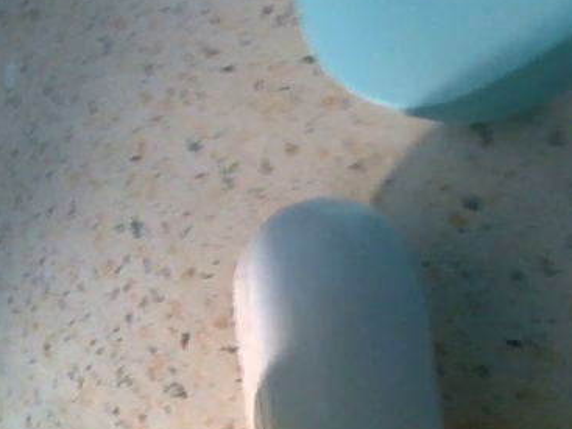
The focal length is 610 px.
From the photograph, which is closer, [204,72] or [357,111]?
[357,111]

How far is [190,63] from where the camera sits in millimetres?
133

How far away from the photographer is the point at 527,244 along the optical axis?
0.285ft

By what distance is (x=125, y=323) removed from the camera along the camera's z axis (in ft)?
0.482

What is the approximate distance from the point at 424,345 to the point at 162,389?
0.079 meters

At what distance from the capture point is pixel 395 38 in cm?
7.3

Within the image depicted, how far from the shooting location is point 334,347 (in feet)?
0.240

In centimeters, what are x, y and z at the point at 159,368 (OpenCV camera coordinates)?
(-2.9, 3.5, 13.9)

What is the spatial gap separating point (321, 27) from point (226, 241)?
5.6cm

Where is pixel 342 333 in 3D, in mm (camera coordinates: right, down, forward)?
(7, 14, 73)

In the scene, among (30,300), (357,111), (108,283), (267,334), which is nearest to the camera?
(267,334)

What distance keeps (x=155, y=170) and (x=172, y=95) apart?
0.056 feet

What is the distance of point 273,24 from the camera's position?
4.66 inches

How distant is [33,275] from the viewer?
17.4cm

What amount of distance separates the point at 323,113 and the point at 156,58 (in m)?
0.049

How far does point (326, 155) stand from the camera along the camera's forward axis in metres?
0.110

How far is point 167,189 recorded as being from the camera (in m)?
0.138

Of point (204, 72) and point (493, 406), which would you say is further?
point (204, 72)

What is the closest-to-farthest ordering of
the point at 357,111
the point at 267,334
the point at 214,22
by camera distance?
the point at 267,334, the point at 357,111, the point at 214,22

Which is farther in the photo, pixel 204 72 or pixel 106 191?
pixel 106 191

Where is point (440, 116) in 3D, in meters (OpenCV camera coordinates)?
(0.020, -0.012, 0.077)

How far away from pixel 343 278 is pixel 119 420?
97 millimetres

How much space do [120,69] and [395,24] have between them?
0.092 metres
